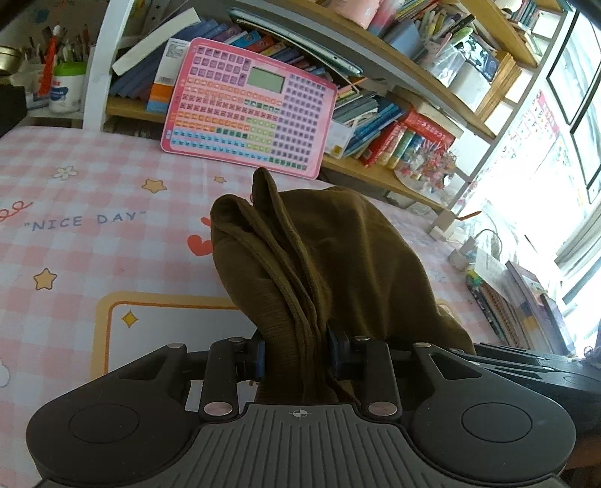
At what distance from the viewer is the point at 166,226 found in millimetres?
292

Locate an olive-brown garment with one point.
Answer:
[331, 255]

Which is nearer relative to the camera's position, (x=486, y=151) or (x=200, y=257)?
(x=200, y=257)

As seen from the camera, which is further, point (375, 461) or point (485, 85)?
point (485, 85)

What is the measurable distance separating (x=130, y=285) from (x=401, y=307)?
0.733 feet

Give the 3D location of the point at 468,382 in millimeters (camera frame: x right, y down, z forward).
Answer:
(47, 34, 63)

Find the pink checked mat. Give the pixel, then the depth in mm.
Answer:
(75, 233), 221 mm

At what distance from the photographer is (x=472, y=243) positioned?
56.8 centimetres

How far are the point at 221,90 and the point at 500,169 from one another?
1375mm

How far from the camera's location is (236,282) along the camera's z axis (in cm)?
13.2

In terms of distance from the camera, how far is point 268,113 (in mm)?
459

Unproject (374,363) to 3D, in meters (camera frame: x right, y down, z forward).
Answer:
(0.023, 0.033, 0.082)

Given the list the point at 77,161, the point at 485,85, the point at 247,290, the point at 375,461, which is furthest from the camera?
the point at 485,85

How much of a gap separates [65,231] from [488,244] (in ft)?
4.349

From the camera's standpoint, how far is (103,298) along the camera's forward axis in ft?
0.644

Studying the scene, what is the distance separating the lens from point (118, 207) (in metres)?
0.274

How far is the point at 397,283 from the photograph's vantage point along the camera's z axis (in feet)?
0.552

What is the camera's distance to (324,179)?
0.648 meters

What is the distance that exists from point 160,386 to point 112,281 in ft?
0.654
